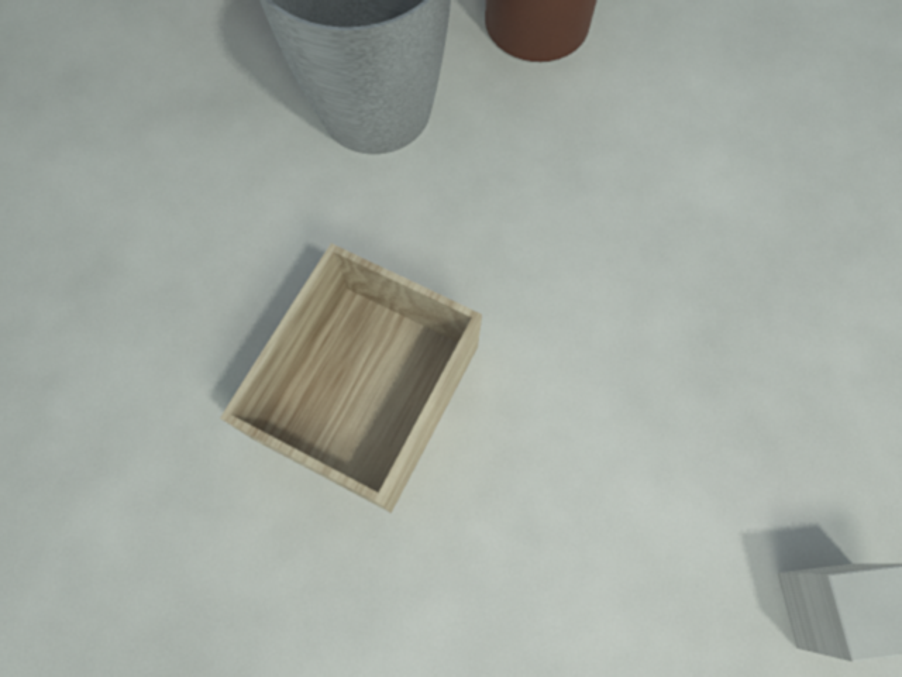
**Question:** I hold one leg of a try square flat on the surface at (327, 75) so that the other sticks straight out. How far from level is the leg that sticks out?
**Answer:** 5°

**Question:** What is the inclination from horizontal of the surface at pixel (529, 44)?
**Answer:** 90°

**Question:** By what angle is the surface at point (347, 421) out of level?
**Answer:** 0°

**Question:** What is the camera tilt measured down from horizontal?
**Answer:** 71°

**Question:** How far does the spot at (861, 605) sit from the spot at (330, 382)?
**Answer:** 215 millimetres

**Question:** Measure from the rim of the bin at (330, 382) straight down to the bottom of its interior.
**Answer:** 38 millimetres

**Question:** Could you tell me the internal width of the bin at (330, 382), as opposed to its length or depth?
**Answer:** 63 millimetres

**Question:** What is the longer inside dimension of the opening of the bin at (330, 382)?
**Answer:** 75 millimetres

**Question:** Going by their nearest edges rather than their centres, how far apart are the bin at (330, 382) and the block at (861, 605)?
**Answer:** 149 millimetres

